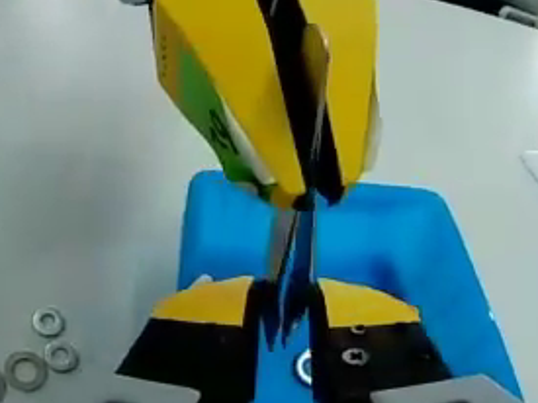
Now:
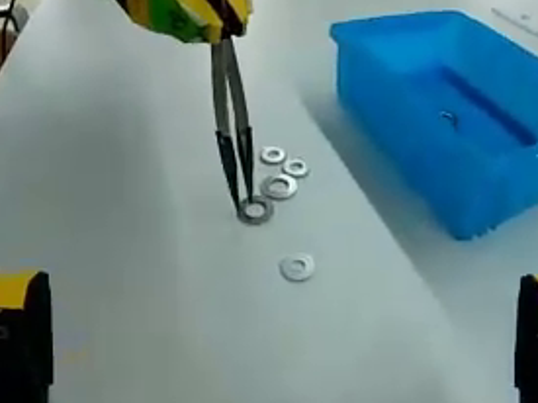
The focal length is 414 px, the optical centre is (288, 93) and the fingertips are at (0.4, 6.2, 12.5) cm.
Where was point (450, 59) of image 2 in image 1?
[407, 254]
